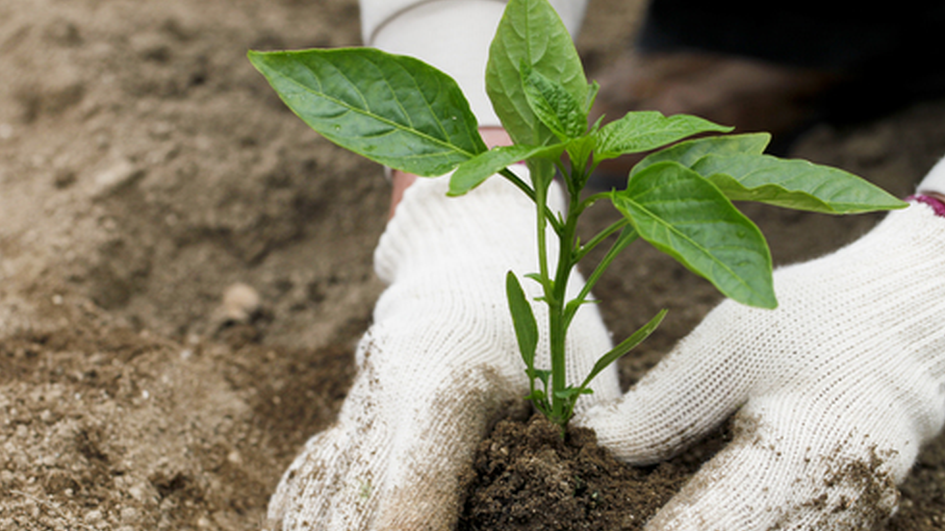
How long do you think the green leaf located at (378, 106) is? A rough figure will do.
86mm

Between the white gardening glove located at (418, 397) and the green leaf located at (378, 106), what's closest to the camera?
the green leaf

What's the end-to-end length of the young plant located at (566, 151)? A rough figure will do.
219mm

